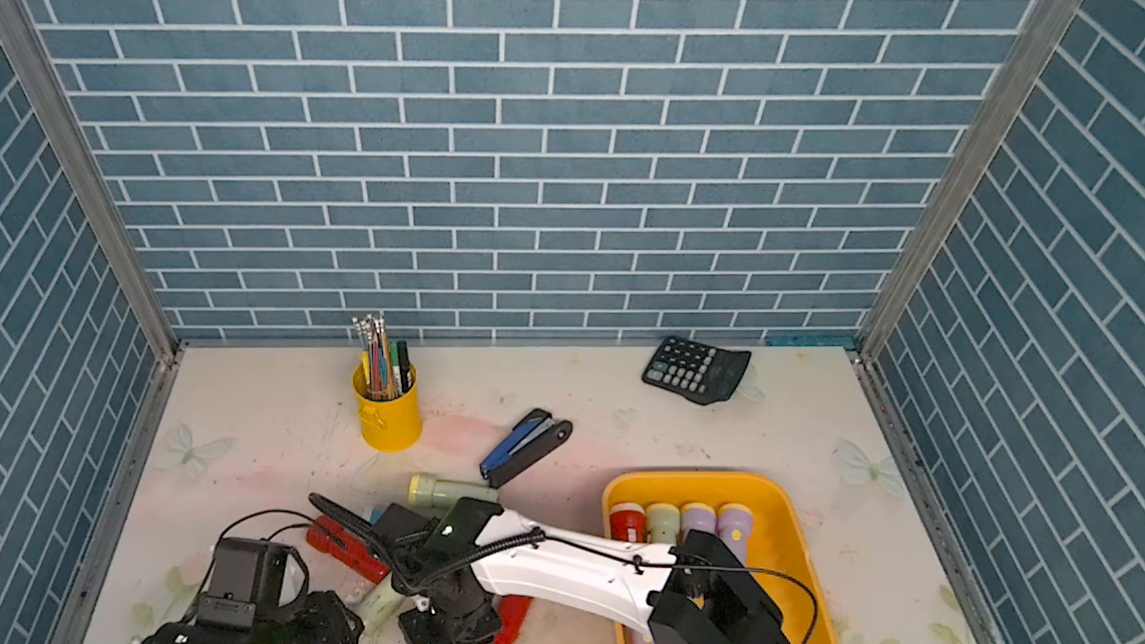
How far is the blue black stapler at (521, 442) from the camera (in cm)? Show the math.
Real size ~ 14.9 cm
Endpoints: (479, 468), (563, 417)
Size in pixels = sqrt((563 - 479)**2 + (468 - 417)**2) = 98 px
Focal length ~ 740 px
Depth = focal length * real size / size in pixels = 740 * 14.9 / 98 = 112.5 cm
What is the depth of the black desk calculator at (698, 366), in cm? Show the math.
Real size ~ 14.5 cm
Endpoints: (658, 346), (738, 386)
Size in pixels = sqrt((738 - 658)**2 + (386 - 346)**2) = 89 px
Depth = focal length * real size / size in pixels = 740 * 14.5 / 89 = 120.6 cm
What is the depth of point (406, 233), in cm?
111.2
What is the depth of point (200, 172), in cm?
103.7
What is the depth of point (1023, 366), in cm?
92.9
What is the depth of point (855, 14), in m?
0.880
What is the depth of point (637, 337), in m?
1.279
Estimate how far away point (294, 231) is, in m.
1.114
